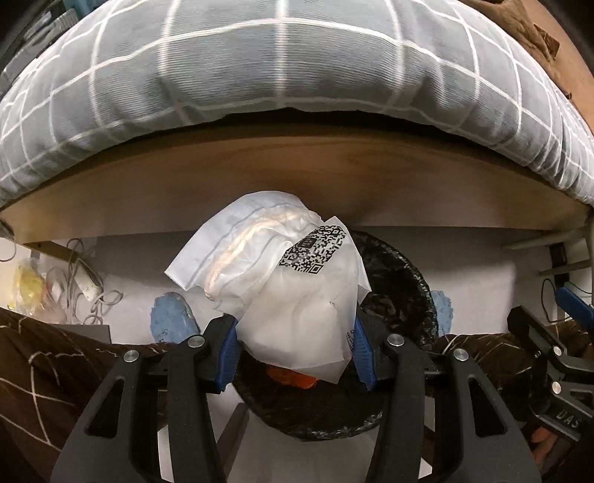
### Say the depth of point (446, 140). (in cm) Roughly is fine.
Approx. 13 cm

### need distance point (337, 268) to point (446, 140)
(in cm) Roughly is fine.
Approx. 14 cm

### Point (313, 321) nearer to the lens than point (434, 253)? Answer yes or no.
Yes

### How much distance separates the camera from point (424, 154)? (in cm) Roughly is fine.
Approx. 14 cm

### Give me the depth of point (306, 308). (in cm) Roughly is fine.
Approx. 9 cm

